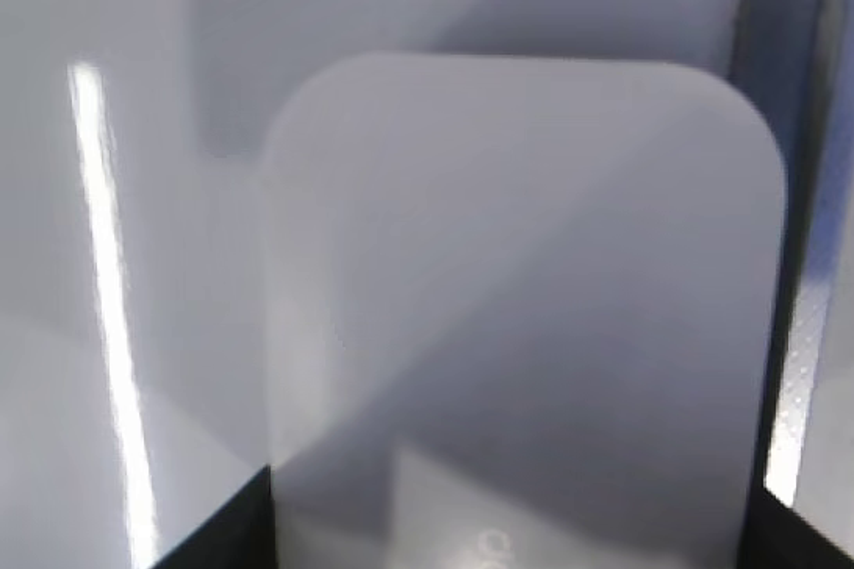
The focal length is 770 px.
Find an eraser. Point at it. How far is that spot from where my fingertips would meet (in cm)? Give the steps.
Where the fingertips would meet: pixel (496, 507), depth ≈ 12.1 cm
Eraser: pixel (516, 313), depth ≈ 8.8 cm
Ahead = object depth - fingertip depth = 8.8 - 12.1 = -3.3 cm
Right of the fingertips ≈ 0.3 cm
Down from the fingertips ≈ -2.9 cm
Total distance = √(ahead² + right² + down²) = √((-3.3)² + 0.3² + (-2.9)²) = 4.4 cm
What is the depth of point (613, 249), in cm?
8.6
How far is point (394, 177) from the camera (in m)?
0.085
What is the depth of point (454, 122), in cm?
8.3
